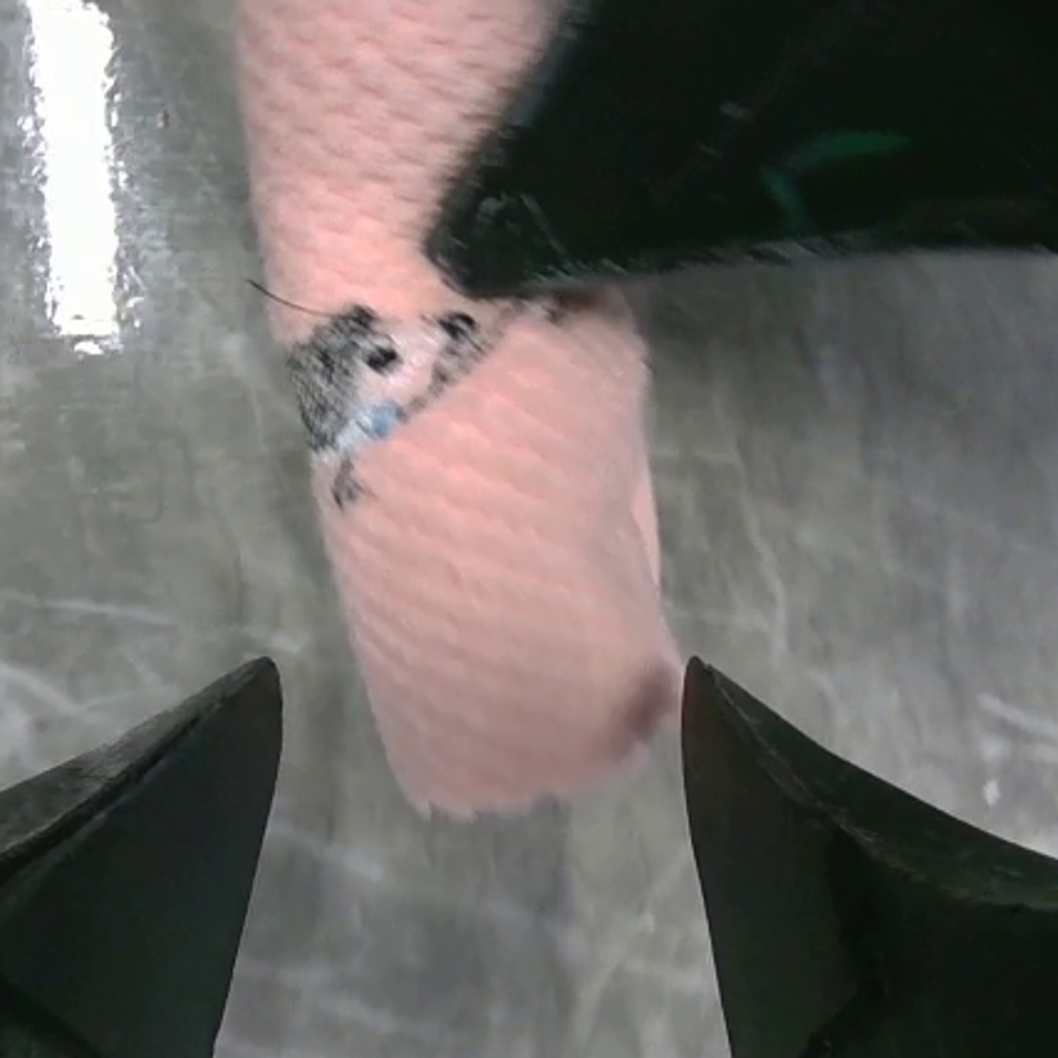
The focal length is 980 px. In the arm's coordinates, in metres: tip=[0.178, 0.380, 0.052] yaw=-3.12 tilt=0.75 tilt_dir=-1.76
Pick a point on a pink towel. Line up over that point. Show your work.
Pink towel: pixel (476, 429)
Going straight down, the gripper lands at: (475, 688)
Gap right in the picture ≈ 0.000 m
Gap up in the picture ≈ 0.039 m
Picture right, in the arm's axes = (cos(yaw), sin(yaw)) = (cos(-3.12), sin(-3.12)) = (-1.000, -0.022)
Picture up, in the arm's axes = (-sin(yaw), cos(yaw)) = (0.022, -1.000)
Move = gap right * picture right + gap up * picture up = 0.000 * (-1.000, -0.022) + 0.039 * (0.022, -1.000) = (0.001, -0.039) m
New position = tip + move = (0.178, 0.380) + (0.001, -0.039) = (0.179, 0.341) m
Distance to move = sqrt(0.001^2 + (-0.039)^2) = 0.039 m
Lined up before moving (within 0.02 m)? 0.039 >= 0.02, so no
